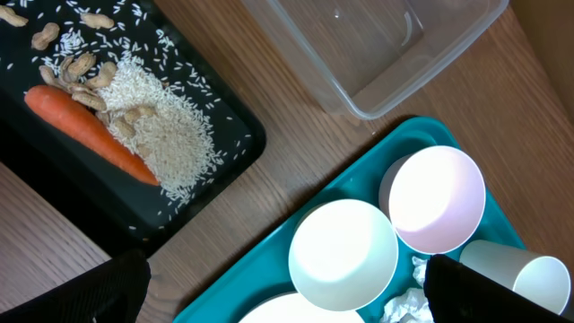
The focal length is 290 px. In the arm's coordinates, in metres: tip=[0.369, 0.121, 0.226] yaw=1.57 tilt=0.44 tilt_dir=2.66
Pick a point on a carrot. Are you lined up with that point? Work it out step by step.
Carrot: pixel (63, 112)
Spot straight below the gripper: (242, 178)
Offset right in the image ≈ -0.161 m
Offset up in the image ≈ 0.065 m
Image right, in the arm's axes = (cos(yaw), sin(yaw)) = (cos(1.57), sin(1.57)) = (0.001, 1.000)
Image up, in the arm's axes = (-sin(yaw), cos(yaw)) = (-1.000, 0.001)
Move = offset right · image right + offset up · image up = -0.161 · (0.001, 1.000) + 0.065 · (-1.000, 0.001) = (-0.065, -0.161) m
New position = tip + move = (0.369, 0.121) + (-0.065, -0.161) = (0.304, -0.040) m
Distance to move = √((-0.065)² + (-0.161)²) = 0.174 m
Lined up (within 0.02 m)? 0.174 ≥ 0.02, so no
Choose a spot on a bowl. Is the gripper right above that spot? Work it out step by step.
Bowl: pixel (343, 250)
Spot straight below the gripper: (242, 178)
Offset right in the image ≈ 0.116 m
Offset up in the image ≈ -0.085 m
Image right, in the arm's axes = (cos(yaw), sin(yaw)) = (cos(1.57), sin(1.57)) = (0.001, 1.000)
Image up, in the arm's axes = (-sin(yaw), cos(yaw)) = (-1.000, 0.001)
Move = offset right · image right + offset up · image up = 0.116 · (0.001, 1.000) + (-0.085) · (-1.000, 0.001) = (0.085, 0.116) m
New position = tip + move = (0.369, 0.121) + (0.085, 0.116) = (0.454, 0.237) m
Distance to move = √(0.085² + 0.116²) = 0.144 m
Lined up (within 0.02 m)? 0.144 ≥ 0.02, so no
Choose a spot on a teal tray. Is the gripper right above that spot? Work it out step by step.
Teal tray: pixel (256, 279)
Spot straight below the gripper: (242, 178)
Offset right in the image ≈ 0.016 m
Offset up in the image ≈ -0.116 m
Image right, in the arm's axes = (cos(yaw), sin(yaw)) = (cos(1.57), sin(1.57)) = (0.001, 1.000)
Image up, in the arm's axes = (-sin(yaw), cos(yaw)) = (-1.000, 0.001)
Move = offset right · image right + offset up · image up = 0.016 · (0.001, 1.000) + (-0.116) · (-1.000, 0.001) = (0.116, 0.016) m
New position = tip + move = (0.369, 0.121) + (0.116, 0.016) = (0.485, 0.137) m
Distance to move = √(0.116² + 0.016²) = 0.117 m
Lined up (within 0.02 m)? 0.117 ≥ 0.02, so no
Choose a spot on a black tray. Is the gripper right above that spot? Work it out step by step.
Black tray: pixel (106, 202)
Spot straight below the gripper: (242, 178)
Offset right in the image ≈ -0.137 m
Offset up in the image ≈ -0.023 m
Image right, in the arm's axes = (cos(yaw), sin(yaw)) = (cos(1.57), sin(1.57)) = (0.001, 1.000)
Image up, in the arm's axes = (-sin(yaw), cos(yaw)) = (-1.000, 0.001)
Move = offset right · image right + offset up · image up = -0.137 · (0.001, 1.000) + (-0.023) · (-1.000, 0.001) = (0.023, -0.137) m
New position = tip + move = (0.369, 0.121) + (0.023, -0.137) = (0.392, -0.016) m
Distance to move = √(0.023² + (-0.137)²) = 0.139 m
Lined up (within 0.02 m)? 0.139 ≥ 0.02, so no
